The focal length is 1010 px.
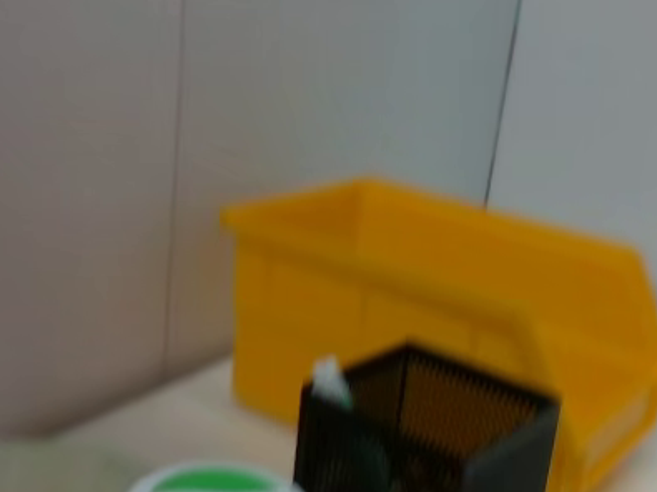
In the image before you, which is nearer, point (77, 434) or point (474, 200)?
point (77, 434)

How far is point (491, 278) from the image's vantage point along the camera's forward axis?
1.948 feet

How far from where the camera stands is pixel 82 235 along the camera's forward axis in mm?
527

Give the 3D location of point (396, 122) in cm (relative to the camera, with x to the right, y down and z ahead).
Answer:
(5.0, -9.1, 74.7)

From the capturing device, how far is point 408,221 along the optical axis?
0.619 m

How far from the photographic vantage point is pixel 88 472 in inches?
15.89

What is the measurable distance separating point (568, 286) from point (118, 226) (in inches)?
9.86

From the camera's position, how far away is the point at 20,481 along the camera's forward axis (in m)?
0.404

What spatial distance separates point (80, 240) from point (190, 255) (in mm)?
87

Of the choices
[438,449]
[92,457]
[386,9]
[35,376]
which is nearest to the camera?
[438,449]

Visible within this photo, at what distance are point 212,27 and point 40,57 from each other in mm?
116

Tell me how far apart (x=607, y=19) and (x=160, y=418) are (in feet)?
1.631

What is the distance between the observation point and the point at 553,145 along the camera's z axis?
865 mm

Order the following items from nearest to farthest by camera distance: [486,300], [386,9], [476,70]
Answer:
[486,300] → [386,9] → [476,70]

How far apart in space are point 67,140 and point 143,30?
71 millimetres

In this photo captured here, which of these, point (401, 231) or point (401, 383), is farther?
point (401, 231)

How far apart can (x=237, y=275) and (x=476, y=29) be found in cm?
35.9

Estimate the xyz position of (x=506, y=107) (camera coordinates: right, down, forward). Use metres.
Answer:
(0.154, -0.120, 0.879)

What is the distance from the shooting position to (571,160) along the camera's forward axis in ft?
2.820

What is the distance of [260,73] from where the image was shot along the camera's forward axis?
60.7cm

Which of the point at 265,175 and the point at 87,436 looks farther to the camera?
the point at 265,175

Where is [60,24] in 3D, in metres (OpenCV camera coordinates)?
(-0.125, -0.104, 0.481)

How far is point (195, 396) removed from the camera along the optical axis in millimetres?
585
